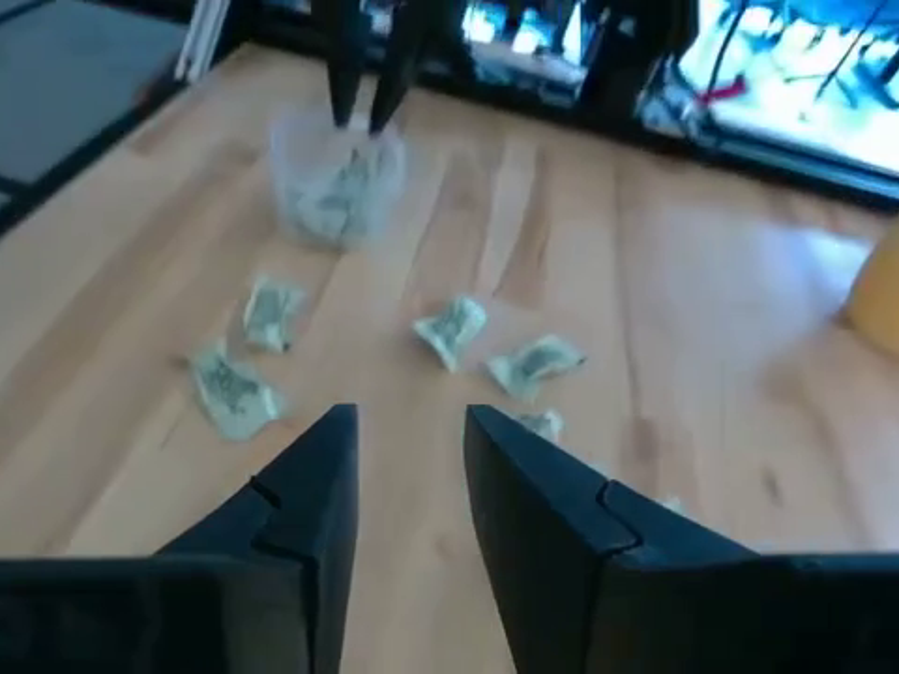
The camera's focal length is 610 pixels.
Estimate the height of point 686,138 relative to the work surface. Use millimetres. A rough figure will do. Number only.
19
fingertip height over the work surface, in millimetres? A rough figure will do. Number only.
153
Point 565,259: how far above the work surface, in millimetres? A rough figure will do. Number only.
0
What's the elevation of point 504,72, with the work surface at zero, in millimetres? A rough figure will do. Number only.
26
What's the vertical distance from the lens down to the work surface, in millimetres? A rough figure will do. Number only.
241
